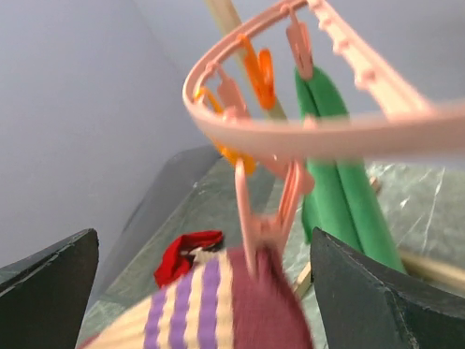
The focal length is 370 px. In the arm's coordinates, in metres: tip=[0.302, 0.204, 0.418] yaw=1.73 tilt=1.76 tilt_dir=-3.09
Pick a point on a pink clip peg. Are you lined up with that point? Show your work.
Pink clip peg: pixel (297, 36)
Going straight down, the gripper lands at: (257, 307)
Offset right in the image ≈ 0.079 m
Offset up in the image ≈ 0.289 m
Image right, in the arm's axes = (cos(yaw), sin(yaw)) = (cos(1.73), sin(1.73)) = (-0.159, 0.987)
Image up, in the arm's axes = (-sin(yaw), cos(yaw)) = (-0.987, -0.159)
Move = offset right × image right + offset up × image up = 0.079 × (-0.159, 0.987) + 0.289 × (-0.987, -0.159) = (-0.298, 0.032) m
Target = tip + move = (0.302, 0.204) + (-0.298, 0.032) = (0.004, 0.236) m
Length of the move = √((-0.298)² + 0.032²) = 0.300 m
Lined up (within 0.02 m)? 0.300 ≥ 0.02, so no
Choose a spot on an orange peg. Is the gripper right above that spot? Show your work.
Orange peg: pixel (258, 65)
Going straight down, the gripper lands at: (257, 307)
Offset right in the image ≈ 0.034 m
Offset up in the image ≈ 0.244 m
Image right, in the arm's axes = (cos(yaw), sin(yaw)) = (cos(1.73), sin(1.73)) = (-0.159, 0.987)
Image up, in the arm's axes = (-sin(yaw), cos(yaw)) = (-0.987, -0.159)
Move = offset right × image right + offset up × image up = 0.034 × (-0.159, 0.987) + 0.244 × (-0.987, -0.159) = (-0.246, -0.005) m
Target = tip + move = (0.302, 0.204) + (-0.246, -0.005) = (0.056, 0.199) m
Length of the move = √((-0.246)² + (-0.005)²) = 0.246 m
Lined up (within 0.02 m)? 0.246 ≥ 0.02, so no
